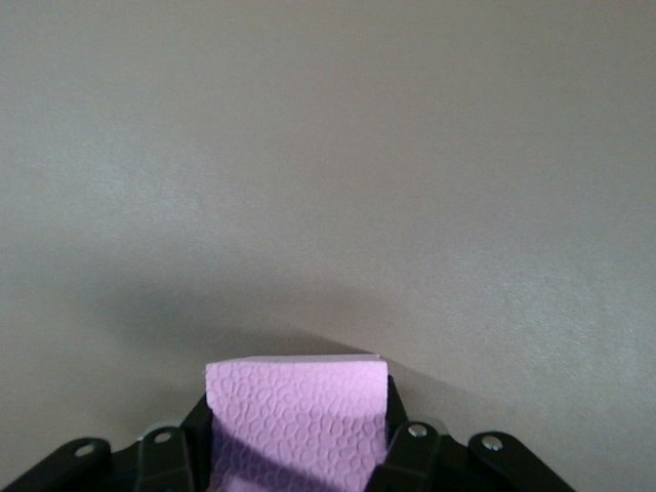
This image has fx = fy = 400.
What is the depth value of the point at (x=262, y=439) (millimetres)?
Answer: Around 126 millimeters
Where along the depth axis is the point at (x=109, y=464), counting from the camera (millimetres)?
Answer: Around 105 millimeters
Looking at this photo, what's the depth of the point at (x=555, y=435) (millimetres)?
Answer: Around 174 millimeters
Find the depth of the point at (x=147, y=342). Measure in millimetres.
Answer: Around 202 millimeters
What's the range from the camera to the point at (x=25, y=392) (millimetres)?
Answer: Around 207 millimeters
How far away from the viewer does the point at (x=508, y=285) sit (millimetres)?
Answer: Around 185 millimeters
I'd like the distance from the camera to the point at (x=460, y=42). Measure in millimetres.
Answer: Around 204 millimeters
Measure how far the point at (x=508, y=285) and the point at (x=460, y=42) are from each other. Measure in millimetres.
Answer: Around 126 millimeters
